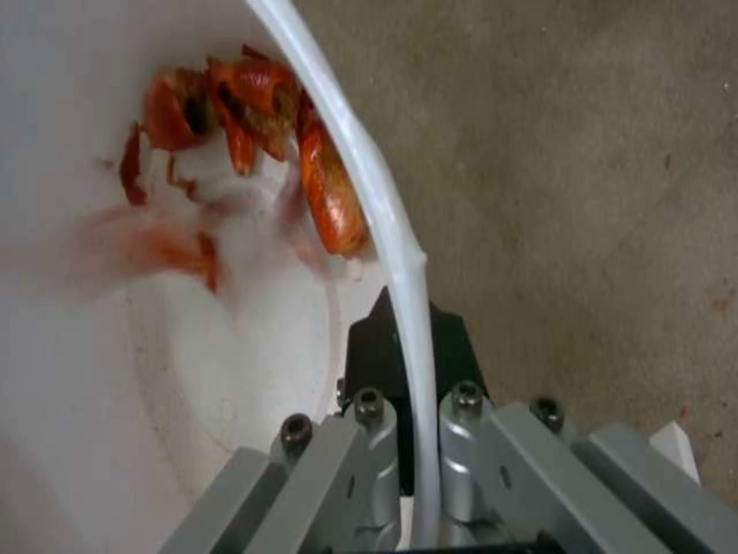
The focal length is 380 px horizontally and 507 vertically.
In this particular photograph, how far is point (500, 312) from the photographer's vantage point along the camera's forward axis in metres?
0.736

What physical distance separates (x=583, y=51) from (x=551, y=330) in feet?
1.183

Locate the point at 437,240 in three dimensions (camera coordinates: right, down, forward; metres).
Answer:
(0.135, -0.057, 0.767)

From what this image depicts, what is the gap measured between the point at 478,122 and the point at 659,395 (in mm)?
477

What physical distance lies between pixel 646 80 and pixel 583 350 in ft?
1.138

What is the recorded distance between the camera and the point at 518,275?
2.315ft

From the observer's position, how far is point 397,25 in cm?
71.9

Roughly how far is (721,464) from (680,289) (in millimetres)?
241

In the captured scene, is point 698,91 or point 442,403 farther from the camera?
point 698,91

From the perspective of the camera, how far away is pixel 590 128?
0.611 m

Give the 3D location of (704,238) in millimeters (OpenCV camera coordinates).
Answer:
(514, -45, 574)

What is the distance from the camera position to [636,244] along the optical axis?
612 millimetres

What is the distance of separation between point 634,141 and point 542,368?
333mm

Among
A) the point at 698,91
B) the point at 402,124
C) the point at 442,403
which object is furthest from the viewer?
the point at 402,124

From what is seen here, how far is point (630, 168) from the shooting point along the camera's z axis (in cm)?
59.8

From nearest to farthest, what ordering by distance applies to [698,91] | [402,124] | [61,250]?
[61,250]
[698,91]
[402,124]

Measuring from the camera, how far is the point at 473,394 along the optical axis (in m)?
0.097

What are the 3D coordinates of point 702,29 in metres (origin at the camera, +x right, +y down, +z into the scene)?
(0.477, -0.268, 0.537)

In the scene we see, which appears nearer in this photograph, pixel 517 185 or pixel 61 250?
pixel 61 250

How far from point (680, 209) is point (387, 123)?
1.674 ft

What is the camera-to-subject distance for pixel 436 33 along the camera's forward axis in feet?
2.265

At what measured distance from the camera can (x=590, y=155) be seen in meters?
0.618

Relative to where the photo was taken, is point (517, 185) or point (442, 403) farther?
point (517, 185)
